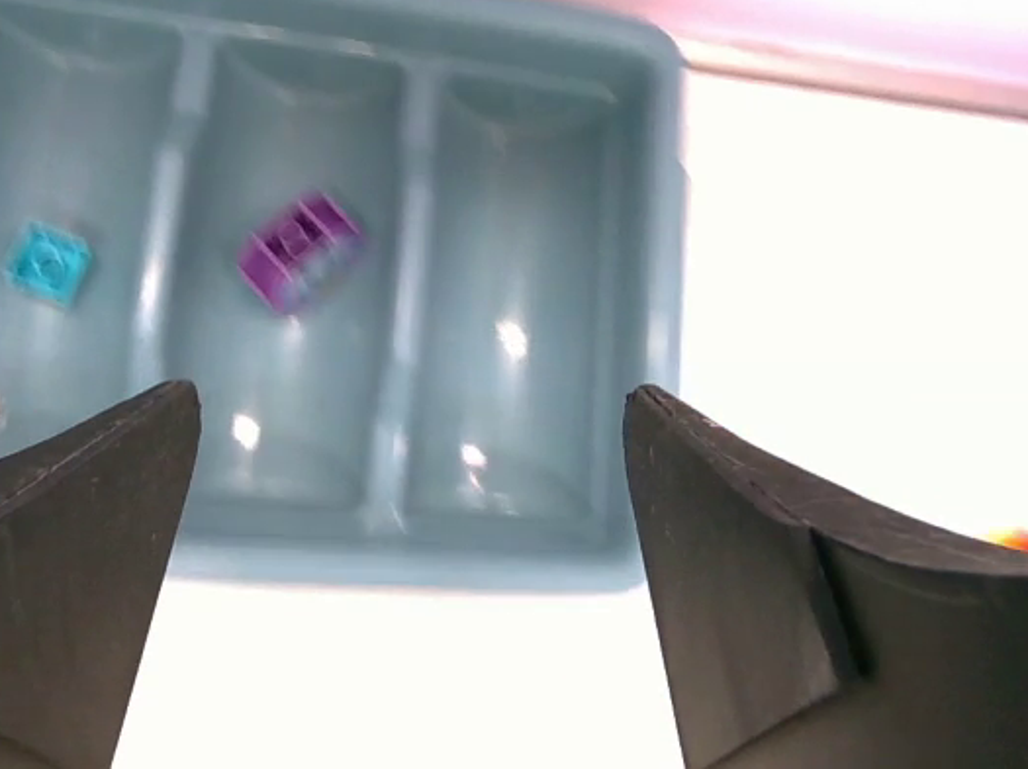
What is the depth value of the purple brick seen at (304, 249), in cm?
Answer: approximately 40.4 cm
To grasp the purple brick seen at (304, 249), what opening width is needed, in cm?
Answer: approximately 6.3 cm
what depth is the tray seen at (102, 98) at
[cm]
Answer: approximately 43.1 cm
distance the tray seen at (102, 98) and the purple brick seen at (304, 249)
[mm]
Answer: approximately 151 mm
